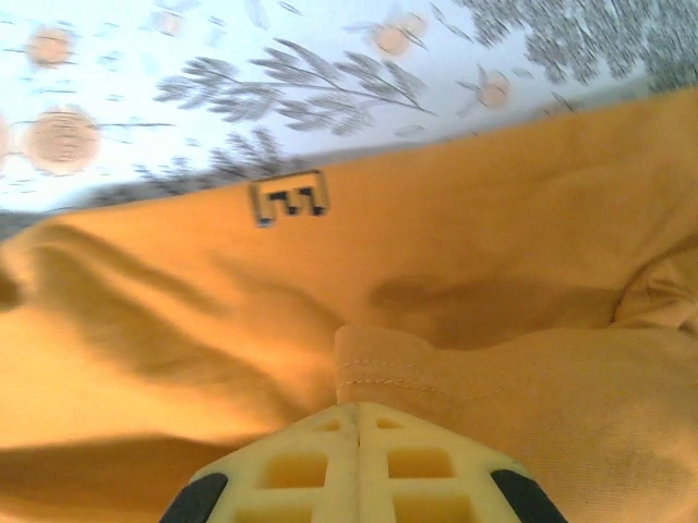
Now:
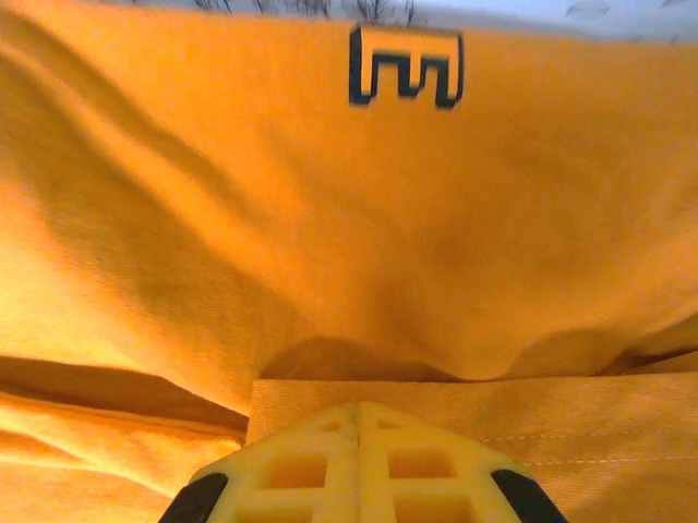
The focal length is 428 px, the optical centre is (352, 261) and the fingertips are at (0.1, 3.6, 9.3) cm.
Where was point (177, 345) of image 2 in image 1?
[174, 405]
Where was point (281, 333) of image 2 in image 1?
[247, 385]
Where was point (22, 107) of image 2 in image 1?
[64, 274]
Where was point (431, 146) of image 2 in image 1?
[318, 239]
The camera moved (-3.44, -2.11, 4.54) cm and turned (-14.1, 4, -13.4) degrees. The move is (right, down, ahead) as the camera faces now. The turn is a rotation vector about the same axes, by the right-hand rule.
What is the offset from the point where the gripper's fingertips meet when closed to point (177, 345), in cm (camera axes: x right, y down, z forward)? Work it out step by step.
In image 1: (174, 405)
Lens distortion: small
Corrected for the turn = (174, 405) rotated by (14.1, -4, 13.4) degrees = (129, 251)
Disparity in y = 251 - 345 = -94 px
Pixels from centre = 251 - 261 = -10 px
Depth = (focal length · move down - pixels from centre · move ahead) / disparity = (428 · (-2.11) - (-10) · 4.54) / (-94) = (-903.08 - (-45.4)) / (-94) = -857.68 / (-94) = 9.1 cm
Right of the camera = (x - centre x) · depth / focal length = (177 - 352) · 9.1 / 428 = -3.7 cm
Down from the camera = (y - centre y) · depth / focal length = (345 - 261) · 9.1 / 428 = 1.8 cm
Offset = (right, down, depth) - fingertips = (-3.7, 1.8, 9.1) - (0.1, 3.6, 9.3) = (-3.8, -1.8, -0.2) cm
Would closing now pinch that exact spot? maybe
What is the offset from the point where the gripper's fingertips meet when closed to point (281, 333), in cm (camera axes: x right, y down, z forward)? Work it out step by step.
In image 1: (247, 385)
Lens distortion: small
Corrected for the turn = (247, 385) rotated by (14.1, -4, 13.4) degrees = (205, 248)
Disparity in y = 248 - 333 = -85 px
Pixels from centre = 248 - 261 = -13 px
Depth = (focal length · move down - pixels from centre · move ahead) / disparity = (428 · (-2.11) - (-13) · 4.54) / (-85) = (-903.08 - (-59.02)) / (-85) = -844.06 / (-85) = 9.9 cm
Right of the camera = (x - centre x) · depth / focal length = (281 - 352) · 9.9 / 428 = -1.6 cm
Down from the camera = (y - centre y) · depth / focal length = (333 - 261) · 9.9 / 428 = 1.7 cm
Offset = (right, down, depth) - fingertips = (-1.6, 1.7, 9.9) - (0.1, 3.6, 9.3) = (-1.7, -1.9, 0.6) cm
Would closing now pinch that exact spot? maybe
